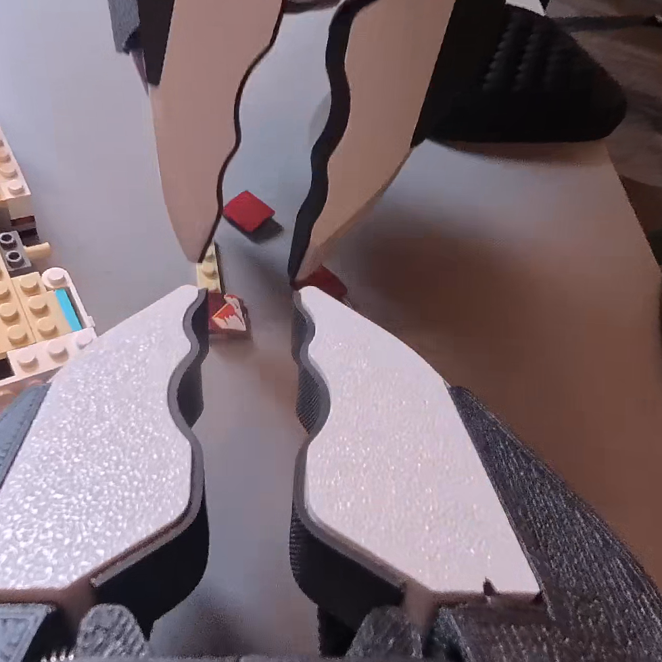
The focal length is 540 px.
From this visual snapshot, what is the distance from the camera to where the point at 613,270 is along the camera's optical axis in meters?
0.290

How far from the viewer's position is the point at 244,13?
13.7cm

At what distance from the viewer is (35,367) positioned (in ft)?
0.447

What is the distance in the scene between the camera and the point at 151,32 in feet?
0.435

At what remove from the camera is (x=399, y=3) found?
0.146m

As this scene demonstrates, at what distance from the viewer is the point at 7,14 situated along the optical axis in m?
0.244

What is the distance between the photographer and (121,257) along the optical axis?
19.0 cm

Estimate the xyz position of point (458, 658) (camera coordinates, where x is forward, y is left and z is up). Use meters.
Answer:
(0.062, -0.013, -0.035)

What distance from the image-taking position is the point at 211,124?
5.82 inches

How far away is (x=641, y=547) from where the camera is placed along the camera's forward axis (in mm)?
202
